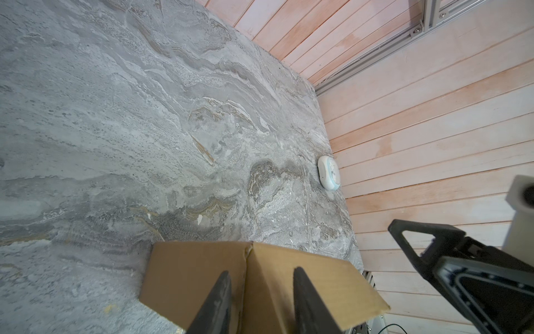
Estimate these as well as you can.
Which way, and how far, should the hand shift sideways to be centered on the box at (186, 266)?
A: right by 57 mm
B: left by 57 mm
B
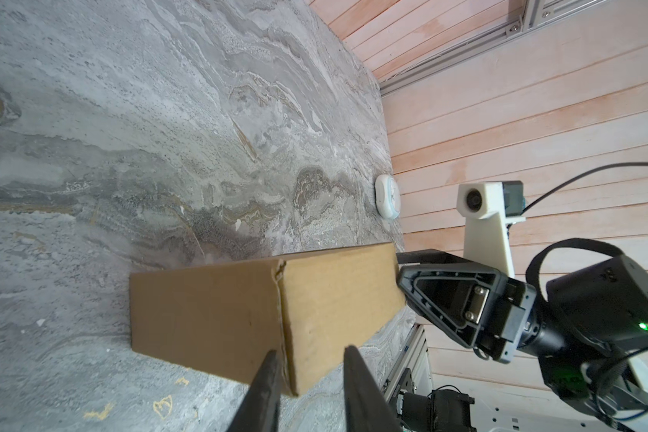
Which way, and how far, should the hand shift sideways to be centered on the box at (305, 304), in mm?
left by 2 mm
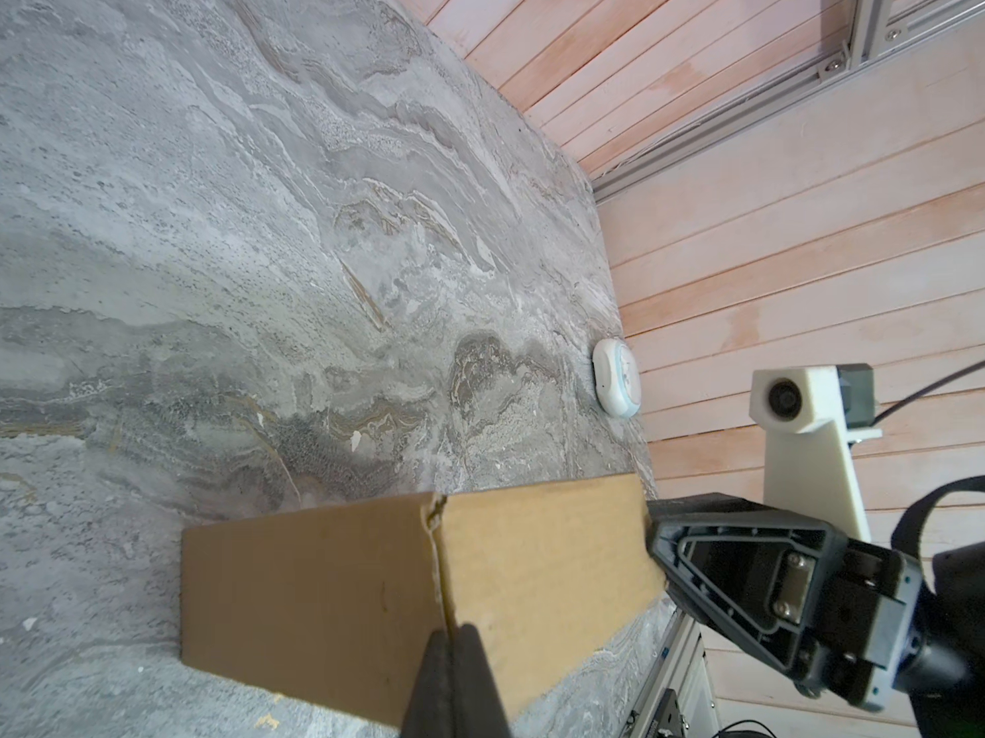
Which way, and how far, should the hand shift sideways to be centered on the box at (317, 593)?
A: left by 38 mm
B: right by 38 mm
A
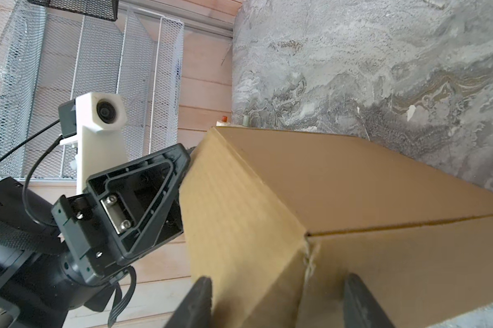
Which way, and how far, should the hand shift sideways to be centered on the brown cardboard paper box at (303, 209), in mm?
right by 11 mm
